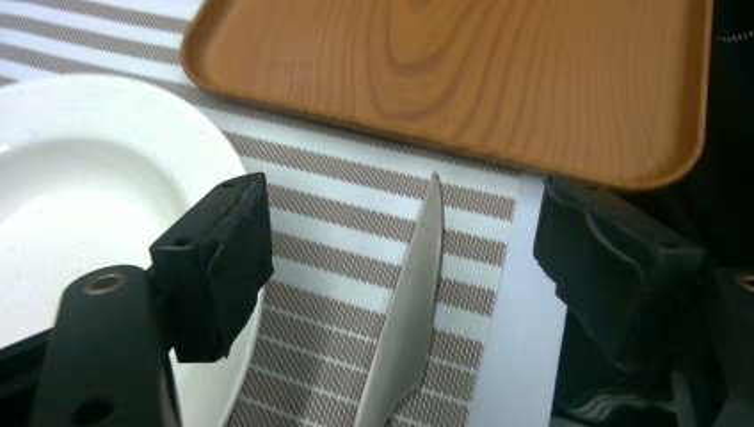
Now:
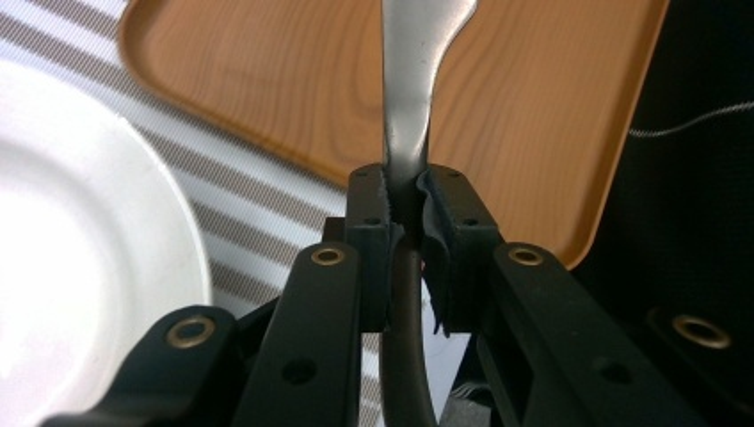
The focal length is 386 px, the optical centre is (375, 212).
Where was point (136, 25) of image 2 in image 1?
[194, 47]
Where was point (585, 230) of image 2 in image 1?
[689, 133]
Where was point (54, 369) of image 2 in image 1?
hidden
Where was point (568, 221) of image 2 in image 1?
[663, 132]
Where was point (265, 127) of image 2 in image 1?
[310, 101]
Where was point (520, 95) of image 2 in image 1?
[565, 23]
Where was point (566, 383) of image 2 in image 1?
on the gripper
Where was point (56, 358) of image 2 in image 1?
hidden
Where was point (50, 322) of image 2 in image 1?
hidden
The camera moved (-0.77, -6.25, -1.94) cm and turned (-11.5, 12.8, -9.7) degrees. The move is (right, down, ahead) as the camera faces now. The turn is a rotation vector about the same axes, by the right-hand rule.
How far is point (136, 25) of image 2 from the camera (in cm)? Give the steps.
In image 1: (194, 47)
Lens distortion: small
Without the rotation = (194, 47) rotated by (11.5, -12.8, 9.7) degrees = (88, -137)
Parallax in y = -137 - 25 = -162 px
Pixels from centre = -137 - 212 = -349 px
Depth = (focal length × move down - pixels from centre × move ahead) / parallax = (386 × (-6.25) - (-349) × (-1.94)) / (-162) = (-2412.5 - 677.06) / (-162) = -3089.56 / (-162) = 19.1 cm
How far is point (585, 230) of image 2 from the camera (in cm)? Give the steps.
In image 1: (689, 133)
Lens distortion: small
Without the rotation = (689, 133) rotated by (11.5, -12.8, 9.7) degrees = (590, 109)
Parallax in y = 109 - 230 = -121 px
Pixels from centre = 109 - 212 = -103 px
Depth = (focal length × move down - pixels from centre × move ahead) / parallax = (386 × (-6.25) - (-103) × (-1.94)) / (-121) = (-2412.5 - 199.82) / (-121) = -2612.32 / (-121) = 21.6 cm
